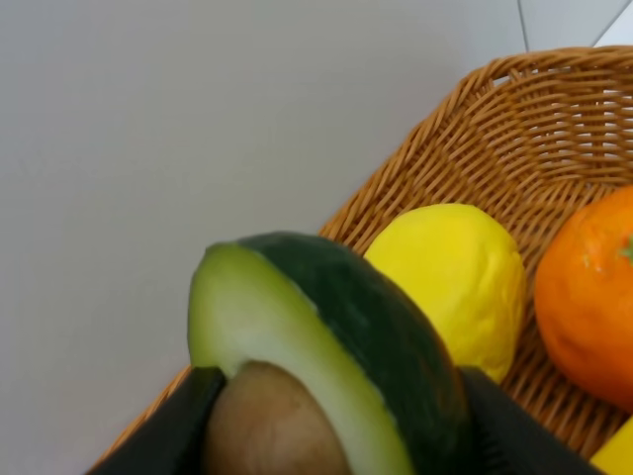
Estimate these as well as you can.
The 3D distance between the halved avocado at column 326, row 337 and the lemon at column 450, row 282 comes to 12.4 cm.
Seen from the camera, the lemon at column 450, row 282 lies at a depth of 19.6 cm.
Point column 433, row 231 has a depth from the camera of 21.0 cm.
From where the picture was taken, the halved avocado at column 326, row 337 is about 8.0 cm away.
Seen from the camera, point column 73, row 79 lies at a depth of 18.2 cm.
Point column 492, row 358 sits 19.8 cm from the camera.
